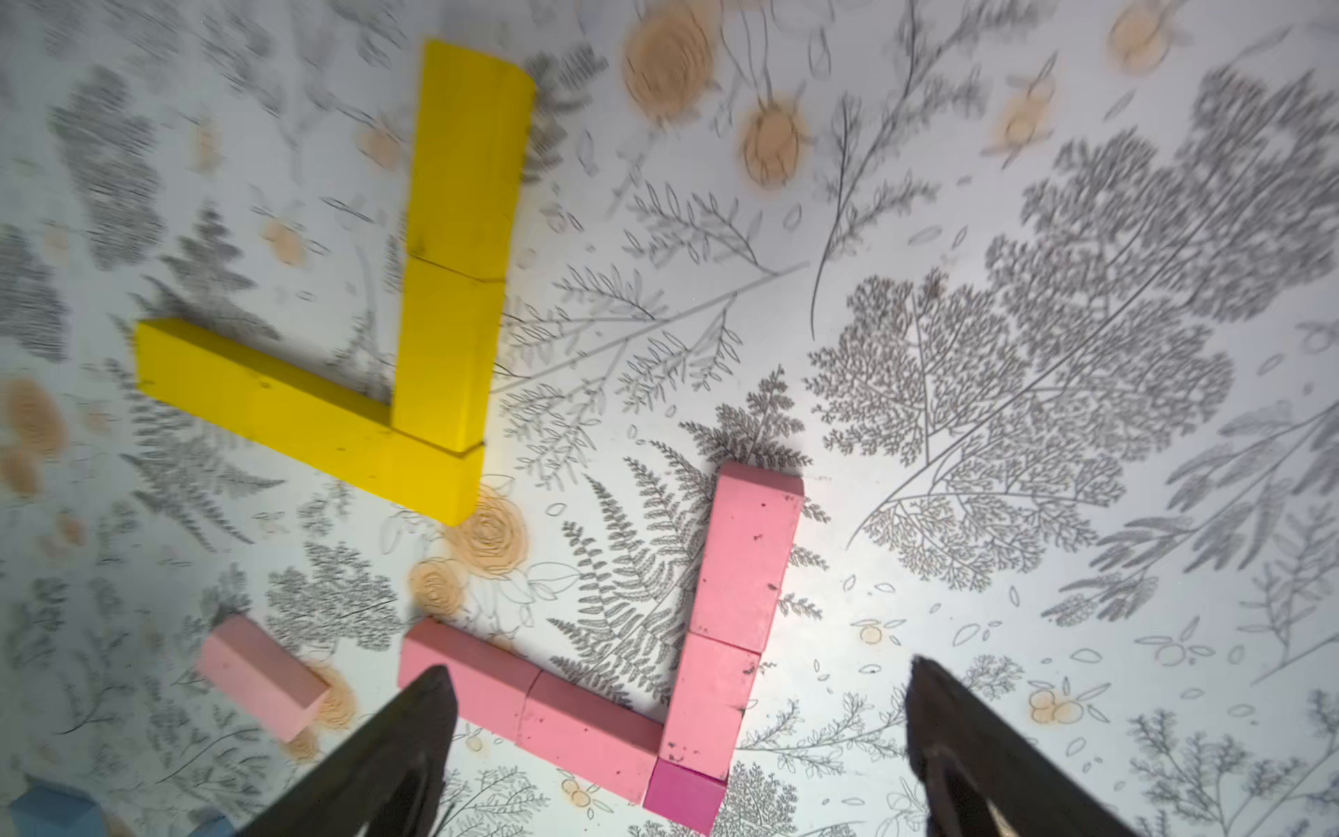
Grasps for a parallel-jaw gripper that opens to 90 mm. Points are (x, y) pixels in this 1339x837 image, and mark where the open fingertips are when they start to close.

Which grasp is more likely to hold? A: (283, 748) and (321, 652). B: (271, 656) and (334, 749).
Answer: A

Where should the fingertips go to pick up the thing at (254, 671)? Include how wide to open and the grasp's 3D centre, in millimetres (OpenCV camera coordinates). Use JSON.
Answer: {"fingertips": [[224, 605], [335, 715]], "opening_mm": 81, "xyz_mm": [-215, 121, 254]}

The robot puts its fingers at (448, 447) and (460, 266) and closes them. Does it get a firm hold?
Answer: No

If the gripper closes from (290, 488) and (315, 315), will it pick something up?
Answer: Yes

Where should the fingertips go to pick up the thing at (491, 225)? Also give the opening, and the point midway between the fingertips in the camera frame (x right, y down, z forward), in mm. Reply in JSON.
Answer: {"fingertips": [[341, 354], [362, 495]], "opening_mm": 60, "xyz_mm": [-142, 2, 205]}

